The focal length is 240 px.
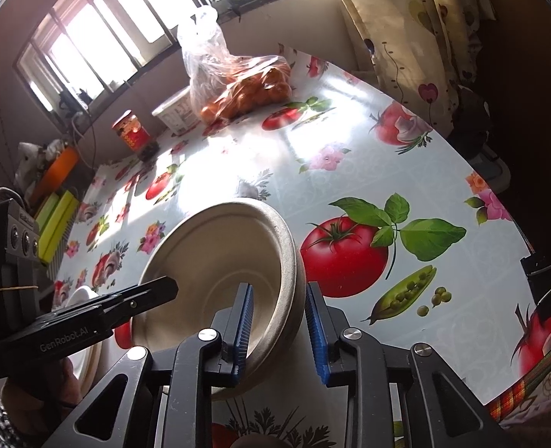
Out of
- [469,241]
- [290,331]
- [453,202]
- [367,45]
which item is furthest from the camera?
[367,45]

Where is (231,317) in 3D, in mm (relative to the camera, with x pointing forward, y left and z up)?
(91, 18, -38)

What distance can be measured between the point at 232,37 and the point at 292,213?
1.994 feet

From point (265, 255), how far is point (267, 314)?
0.040 m

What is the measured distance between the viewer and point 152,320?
14.7 centimetres

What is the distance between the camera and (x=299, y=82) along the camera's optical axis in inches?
16.09

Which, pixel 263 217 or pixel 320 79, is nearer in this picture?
pixel 263 217

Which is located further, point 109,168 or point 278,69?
point 109,168

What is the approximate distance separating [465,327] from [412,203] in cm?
10.5

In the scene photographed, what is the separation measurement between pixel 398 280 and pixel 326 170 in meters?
0.132

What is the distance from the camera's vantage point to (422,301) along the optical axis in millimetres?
123

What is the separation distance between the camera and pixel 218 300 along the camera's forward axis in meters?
0.170

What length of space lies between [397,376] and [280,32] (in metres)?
0.737

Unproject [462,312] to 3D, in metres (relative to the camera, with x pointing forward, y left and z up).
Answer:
(0.105, -0.117, -0.054)

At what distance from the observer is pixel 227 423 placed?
0.122m

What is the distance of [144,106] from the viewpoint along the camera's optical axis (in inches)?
24.20

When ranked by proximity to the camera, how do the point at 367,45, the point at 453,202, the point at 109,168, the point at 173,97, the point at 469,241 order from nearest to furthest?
the point at 469,241 < the point at 453,202 < the point at 367,45 < the point at 173,97 < the point at 109,168

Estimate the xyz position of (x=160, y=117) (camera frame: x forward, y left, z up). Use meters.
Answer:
(0.470, 0.271, 0.254)

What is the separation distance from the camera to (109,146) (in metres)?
0.674

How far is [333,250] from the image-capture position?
0.174m

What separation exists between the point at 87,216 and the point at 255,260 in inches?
25.23

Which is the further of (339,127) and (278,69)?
(278,69)

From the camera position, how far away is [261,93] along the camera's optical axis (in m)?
0.379
